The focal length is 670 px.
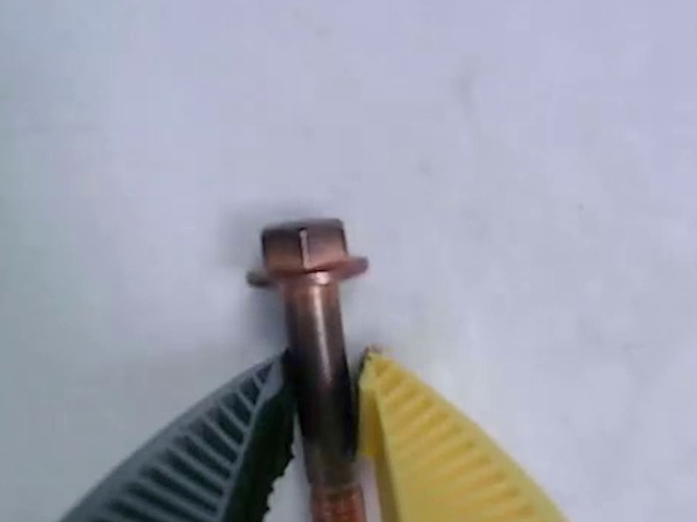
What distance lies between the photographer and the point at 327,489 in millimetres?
108

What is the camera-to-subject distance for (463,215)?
0.110m

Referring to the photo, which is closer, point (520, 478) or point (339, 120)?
point (520, 478)

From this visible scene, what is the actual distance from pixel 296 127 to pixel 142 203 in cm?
3.0

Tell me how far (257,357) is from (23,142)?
0.183ft

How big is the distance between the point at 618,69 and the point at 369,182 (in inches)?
1.66

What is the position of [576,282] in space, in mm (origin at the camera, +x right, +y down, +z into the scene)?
(37, 4, 109)

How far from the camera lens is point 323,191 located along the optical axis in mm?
113

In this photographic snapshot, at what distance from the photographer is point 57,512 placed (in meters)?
0.125

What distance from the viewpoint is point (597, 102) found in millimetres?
106

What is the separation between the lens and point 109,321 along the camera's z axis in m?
0.119

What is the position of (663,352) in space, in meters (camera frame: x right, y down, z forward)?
(0.051, 0.015, 0.109)

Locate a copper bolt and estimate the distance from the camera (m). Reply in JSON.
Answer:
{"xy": [312, 315], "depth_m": 0.106}

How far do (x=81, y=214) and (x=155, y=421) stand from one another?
39mm

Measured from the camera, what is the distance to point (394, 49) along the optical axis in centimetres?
10.9

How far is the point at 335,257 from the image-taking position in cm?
10.5

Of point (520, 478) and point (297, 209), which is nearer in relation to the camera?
point (520, 478)

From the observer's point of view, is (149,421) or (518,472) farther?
(149,421)
